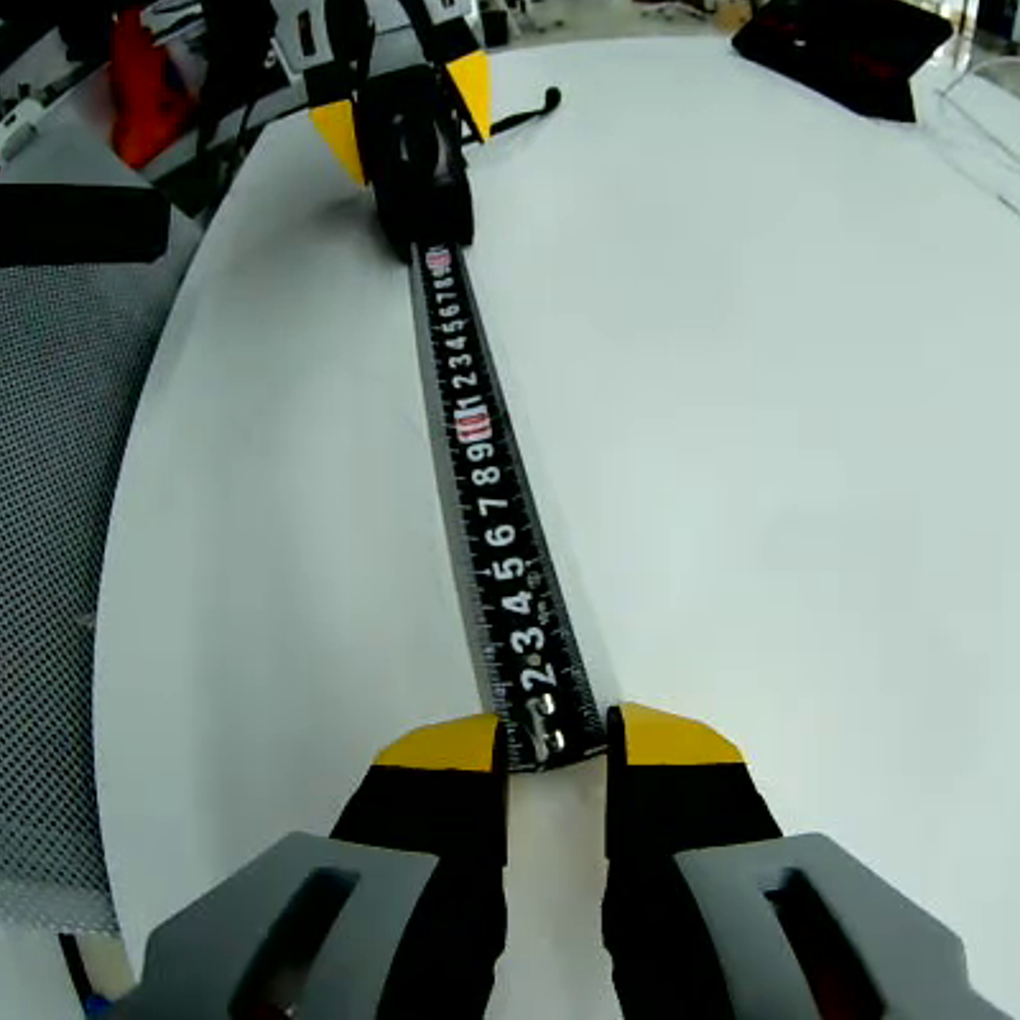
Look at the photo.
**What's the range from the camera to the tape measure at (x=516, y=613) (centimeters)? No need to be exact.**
13

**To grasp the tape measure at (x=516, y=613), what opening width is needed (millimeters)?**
25

